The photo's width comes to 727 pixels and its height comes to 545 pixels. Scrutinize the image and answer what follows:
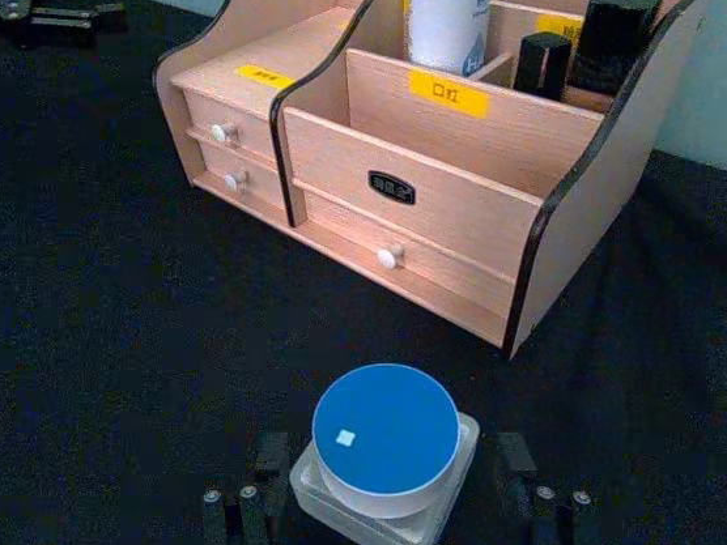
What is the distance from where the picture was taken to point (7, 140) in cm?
47.1

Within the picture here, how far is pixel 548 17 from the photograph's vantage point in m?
0.283

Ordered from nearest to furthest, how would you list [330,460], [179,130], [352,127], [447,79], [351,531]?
[330,460] < [351,531] < [447,79] < [352,127] < [179,130]

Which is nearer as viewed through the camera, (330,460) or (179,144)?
(330,460)

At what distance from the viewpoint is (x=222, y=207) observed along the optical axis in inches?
14.95

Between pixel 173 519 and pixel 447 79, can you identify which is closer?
pixel 173 519

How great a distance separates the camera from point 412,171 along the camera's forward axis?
254 mm

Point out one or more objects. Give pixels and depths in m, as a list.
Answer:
- jar (385, 435): 0.182 m
- yellow label (449, 93): 0.282 m

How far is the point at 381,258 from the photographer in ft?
0.996

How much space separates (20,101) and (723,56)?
2.055 ft

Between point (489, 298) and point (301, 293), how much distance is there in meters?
0.111

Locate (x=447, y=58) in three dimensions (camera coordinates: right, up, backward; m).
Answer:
(0.047, 0.118, -0.286)

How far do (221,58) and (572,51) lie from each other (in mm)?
233

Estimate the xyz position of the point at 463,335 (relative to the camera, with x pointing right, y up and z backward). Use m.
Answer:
(0.055, -0.034, -0.281)

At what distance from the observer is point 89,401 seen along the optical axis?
0.867 feet

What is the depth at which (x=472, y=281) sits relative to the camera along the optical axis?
0.904 ft

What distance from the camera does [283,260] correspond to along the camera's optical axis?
334 millimetres

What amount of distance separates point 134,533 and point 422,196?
0.659ft
